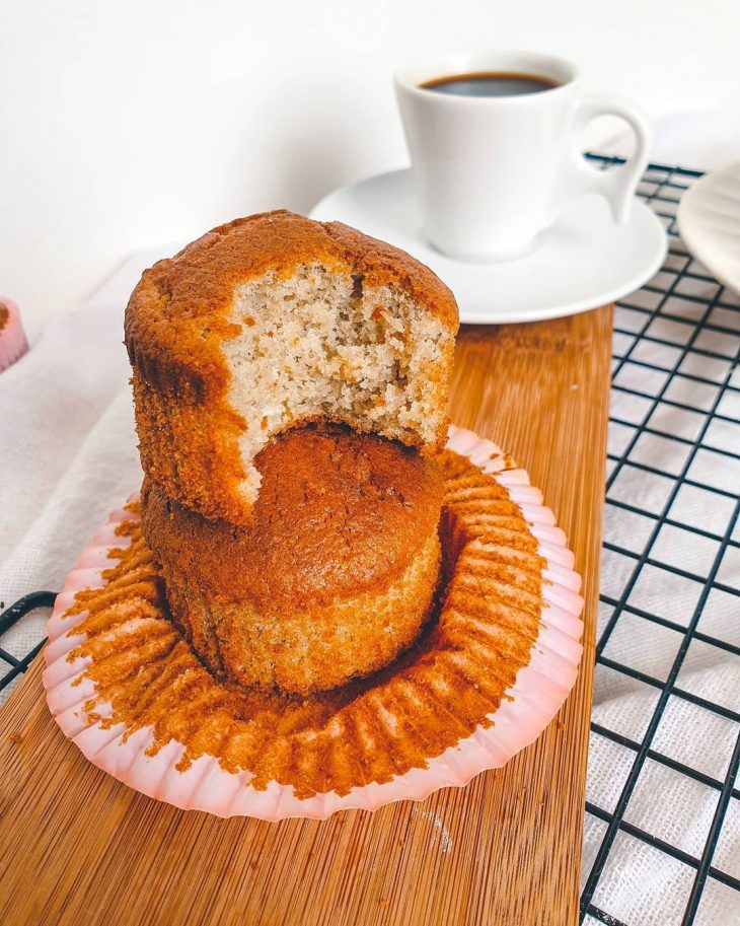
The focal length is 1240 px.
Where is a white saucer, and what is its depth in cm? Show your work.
Pixel: (527, 279)
Opposite edges: (311, 215), (652, 273)
Apparent size = sqrt((652 - 311)**2 + (273 - 215)**2) = 346 px
Physical size ~ 11.8 cm
Distance from the camera = focal length * physical size / apparent size = 1240 * 11.8 / 346 = 42.3 cm
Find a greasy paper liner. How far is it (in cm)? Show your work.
Pixel: (279, 799)
Opposite edges: (72, 738), (579, 637)
Apparent size = sqrt((579 - 72)**2 + (738 - 637)**2) = 517 px
Physical size ~ 11.1 cm
Distance from the camera = focal length * physical size / apparent size = 1240 * 11.1 / 517 = 26.6 cm
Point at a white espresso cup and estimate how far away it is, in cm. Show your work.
Pixel: (507, 153)
Opposite edges: (410, 151), (647, 153)
Apparent size = sqrt((647 - 410)**2 + (153 - 151)**2) = 237 px
Physical size ~ 7.8 cm
Distance from the camera = focal length * physical size / apparent size = 1240 * 7.8 / 237 = 40.8 cm
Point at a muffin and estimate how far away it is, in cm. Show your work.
Pixel: (281, 351)
Opposite edges: (135, 400), (451, 296)
Apparent size = sqrt((451 - 135)**2 + (400 - 296)**2) = 333 px
Physical size ~ 7.0 cm
Distance from the camera = focal length * physical size / apparent size = 1240 * 7.0 / 333 = 26.1 cm
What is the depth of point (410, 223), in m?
0.450
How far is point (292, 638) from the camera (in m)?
0.274
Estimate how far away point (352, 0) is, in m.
0.499
